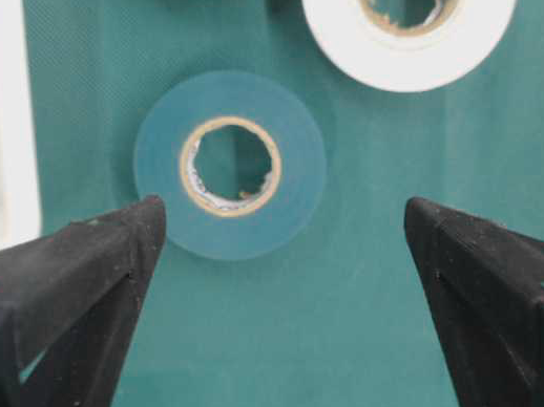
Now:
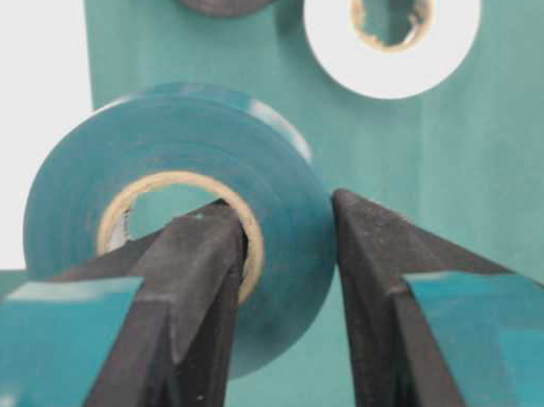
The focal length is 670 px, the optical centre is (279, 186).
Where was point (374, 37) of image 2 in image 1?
[386, 17]
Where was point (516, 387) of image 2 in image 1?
on the gripper
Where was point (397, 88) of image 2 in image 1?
[416, 80]
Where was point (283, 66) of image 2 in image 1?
[275, 53]
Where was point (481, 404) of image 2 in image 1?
on the gripper
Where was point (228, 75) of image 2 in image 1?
[209, 63]
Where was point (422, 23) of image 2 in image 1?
out of view
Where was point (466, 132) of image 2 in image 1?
[498, 131]
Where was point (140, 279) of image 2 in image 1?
on the gripper
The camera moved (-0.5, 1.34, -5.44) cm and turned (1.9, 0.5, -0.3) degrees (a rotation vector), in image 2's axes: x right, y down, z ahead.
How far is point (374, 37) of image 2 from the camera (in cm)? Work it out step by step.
Match in image 1: (386, 17)
Lens distortion: small
Corrected for the turn = (386, 17) rotated by (-1.9, -0.5, 0.3) degrees = (380, 41)
Shift in x = 380 - 374 = 6 px, too small to triangulate
Depth by eye ≈ 30.9 cm
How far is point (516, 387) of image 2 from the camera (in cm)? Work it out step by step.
Match in image 1: it moves with the camera, so can't triangulate
Depth by eye ≈ 6.5 cm
